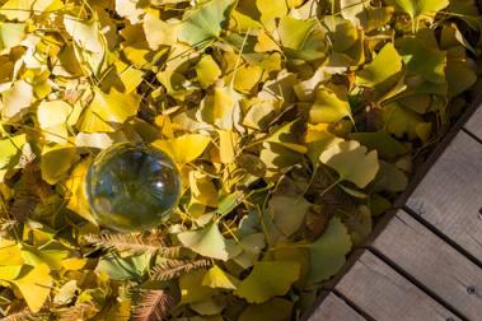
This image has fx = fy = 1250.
The distance from the camera to the spot at pixel (71, 135) comes out to 116.2 centimetres.
The distance between the lens and the spot at pixel (101, 181) is 107.0 centimetres.
The camera sees the spot at pixel (282, 310) at a depth of 111.0 centimetres.
The distance from the camera to the crystal ball located at (132, 187) comes out to 106.7 centimetres.
The camera depth at the spot at pixel (148, 29) is 115.9 centimetres.
Taking depth into account, the spot at pixel (71, 135) and the crystal ball located at (132, 187) are 12.3 centimetres apart.
The segment joining the spot at pixel (101, 181) and the spot at pixel (282, 310) has a length of 20.0 centimetres.
